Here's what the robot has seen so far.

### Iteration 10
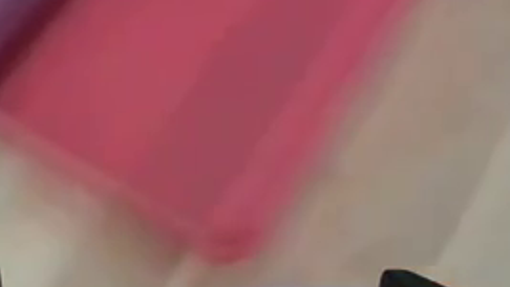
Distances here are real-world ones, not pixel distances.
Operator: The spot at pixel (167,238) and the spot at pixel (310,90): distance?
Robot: Approximately 10.2 cm.
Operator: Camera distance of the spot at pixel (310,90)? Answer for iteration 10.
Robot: Approximately 32.0 cm.
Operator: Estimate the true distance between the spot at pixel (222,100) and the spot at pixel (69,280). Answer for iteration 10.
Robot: Approximately 11.7 cm.

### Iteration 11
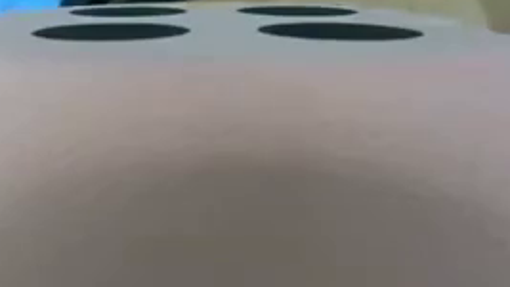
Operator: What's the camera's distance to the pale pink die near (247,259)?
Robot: Approximately 5.3 cm.

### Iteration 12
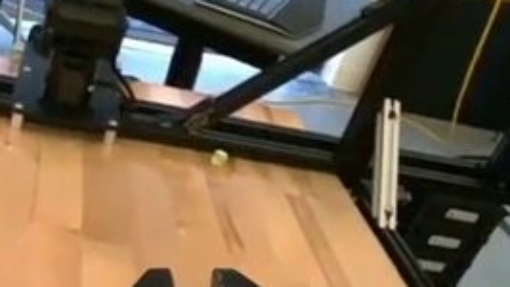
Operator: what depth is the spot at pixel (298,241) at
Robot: Approximately 65.9 cm.
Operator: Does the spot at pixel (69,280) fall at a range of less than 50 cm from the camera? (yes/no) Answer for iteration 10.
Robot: Yes.
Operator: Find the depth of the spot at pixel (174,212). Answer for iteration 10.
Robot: Approximately 28.9 cm.

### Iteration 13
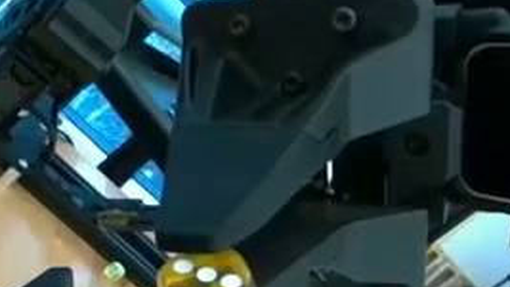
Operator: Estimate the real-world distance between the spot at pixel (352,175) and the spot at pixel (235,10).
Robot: Approximately 4.8 cm.
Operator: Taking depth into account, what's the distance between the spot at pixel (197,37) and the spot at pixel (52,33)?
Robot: Approximately 38.7 cm.
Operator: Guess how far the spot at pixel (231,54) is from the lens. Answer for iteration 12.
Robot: Approximately 103.7 cm.
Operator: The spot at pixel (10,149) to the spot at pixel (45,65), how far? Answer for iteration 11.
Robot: Approximately 1.0 cm.

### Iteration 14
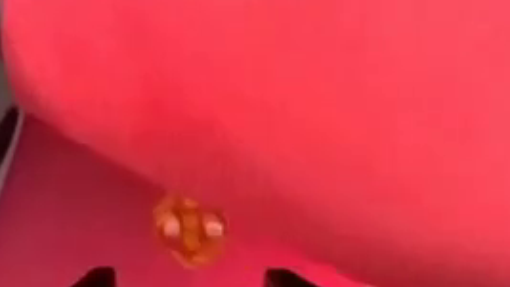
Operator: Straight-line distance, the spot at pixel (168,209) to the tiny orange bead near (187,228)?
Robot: Approximately 0.6 cm.
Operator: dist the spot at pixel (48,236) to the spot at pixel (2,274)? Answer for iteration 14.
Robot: Approximately 1.3 cm.

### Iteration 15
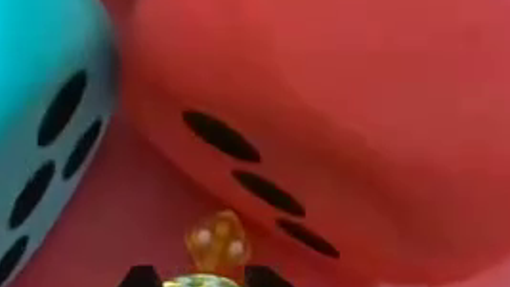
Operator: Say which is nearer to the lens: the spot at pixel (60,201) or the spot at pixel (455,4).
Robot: The spot at pixel (455,4).
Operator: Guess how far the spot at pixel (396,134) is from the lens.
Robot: Approximately 10.0 cm.
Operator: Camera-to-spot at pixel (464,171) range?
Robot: Approximately 10.2 cm.
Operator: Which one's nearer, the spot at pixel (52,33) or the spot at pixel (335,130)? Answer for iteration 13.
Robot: The spot at pixel (335,130).
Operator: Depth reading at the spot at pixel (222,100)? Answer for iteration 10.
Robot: Approximately 31.8 cm.
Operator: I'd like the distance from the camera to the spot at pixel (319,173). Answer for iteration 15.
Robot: Approximately 11.3 cm.
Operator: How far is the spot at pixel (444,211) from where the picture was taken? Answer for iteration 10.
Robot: Approximately 29.1 cm.
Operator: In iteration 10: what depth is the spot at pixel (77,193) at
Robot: Approximately 29.5 cm.
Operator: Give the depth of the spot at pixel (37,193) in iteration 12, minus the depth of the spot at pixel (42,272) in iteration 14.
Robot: 43.6 cm.
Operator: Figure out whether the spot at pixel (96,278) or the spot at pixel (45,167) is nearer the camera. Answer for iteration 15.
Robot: The spot at pixel (45,167).
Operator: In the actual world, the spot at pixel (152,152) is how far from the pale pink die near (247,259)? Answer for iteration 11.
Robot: Approximately 1.2 cm.
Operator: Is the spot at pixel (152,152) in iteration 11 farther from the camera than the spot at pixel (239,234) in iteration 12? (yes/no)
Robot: No.
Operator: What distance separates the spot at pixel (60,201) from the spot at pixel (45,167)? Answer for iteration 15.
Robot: Approximately 3.3 cm.
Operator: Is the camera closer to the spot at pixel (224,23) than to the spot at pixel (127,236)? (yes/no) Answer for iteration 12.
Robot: No.
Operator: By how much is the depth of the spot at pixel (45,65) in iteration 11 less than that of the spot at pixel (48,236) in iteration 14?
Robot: 6.8 cm.
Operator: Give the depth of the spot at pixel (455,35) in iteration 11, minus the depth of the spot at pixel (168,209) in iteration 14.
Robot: -5.2 cm.
